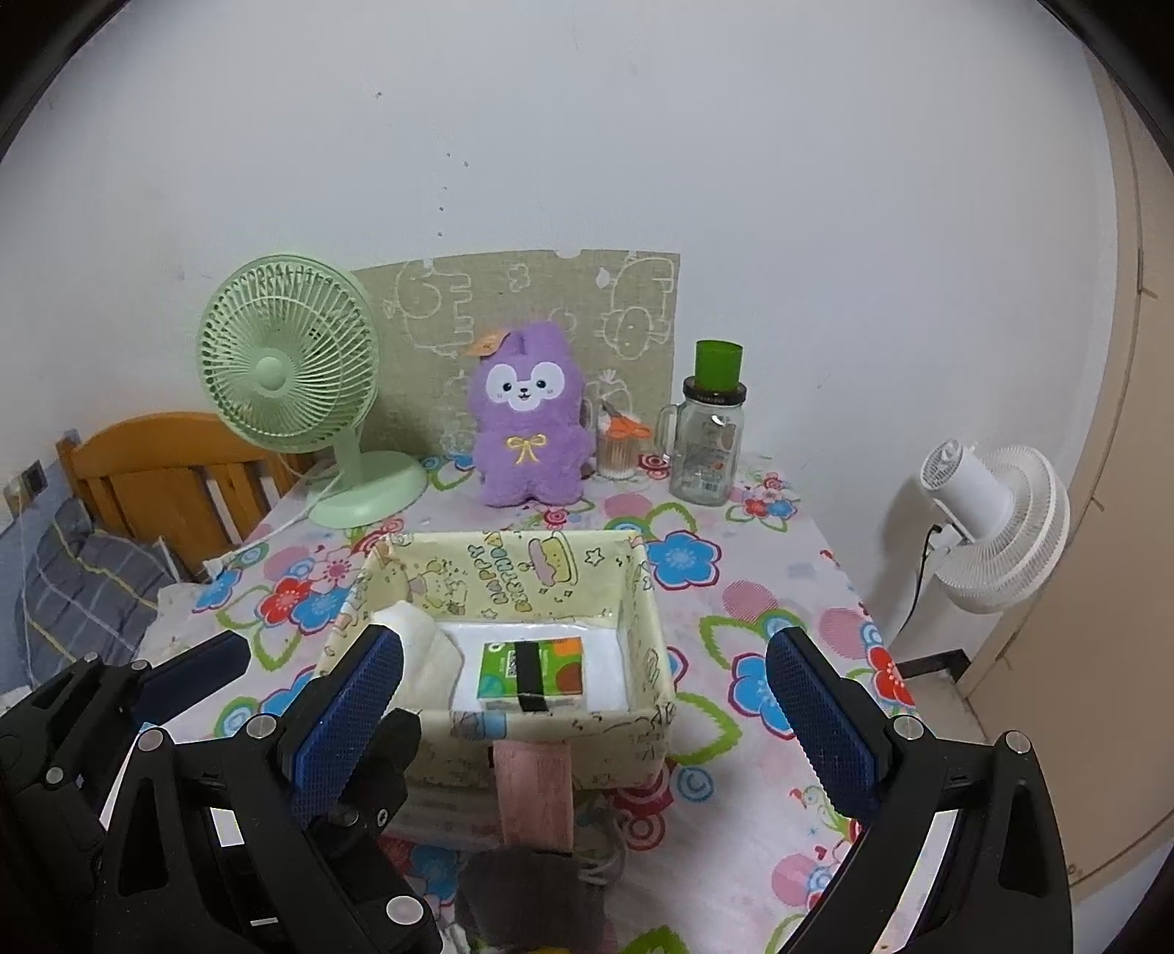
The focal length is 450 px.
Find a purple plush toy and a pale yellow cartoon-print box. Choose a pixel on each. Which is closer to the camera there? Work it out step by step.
Purple plush toy: at (532, 448), depth ≈ 49.8 cm
Pale yellow cartoon-print box: at (499, 574), depth ≈ 33.0 cm
Compare the depths: 33.0 < 49.8
Answer: pale yellow cartoon-print box
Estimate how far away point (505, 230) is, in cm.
48.2
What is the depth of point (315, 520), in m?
0.50
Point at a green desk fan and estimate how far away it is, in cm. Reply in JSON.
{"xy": [287, 332], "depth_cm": 32.7}
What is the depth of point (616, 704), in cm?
29.8
